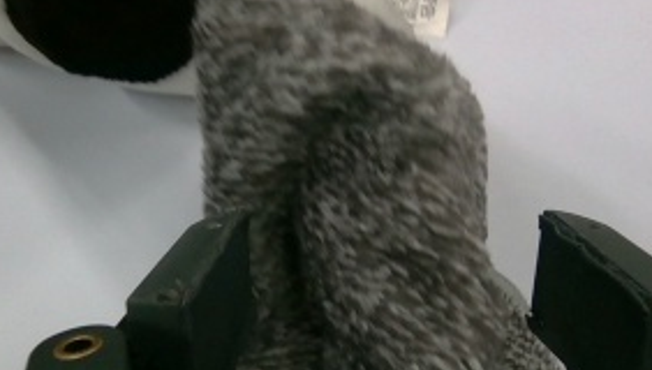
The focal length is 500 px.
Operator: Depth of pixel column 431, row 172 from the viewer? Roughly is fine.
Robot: 9 cm
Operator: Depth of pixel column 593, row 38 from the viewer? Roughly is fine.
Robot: 22 cm
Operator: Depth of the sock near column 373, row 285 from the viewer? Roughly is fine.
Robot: 8 cm
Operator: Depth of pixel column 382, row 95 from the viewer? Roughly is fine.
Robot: 9 cm
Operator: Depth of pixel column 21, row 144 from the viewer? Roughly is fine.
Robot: 24 cm
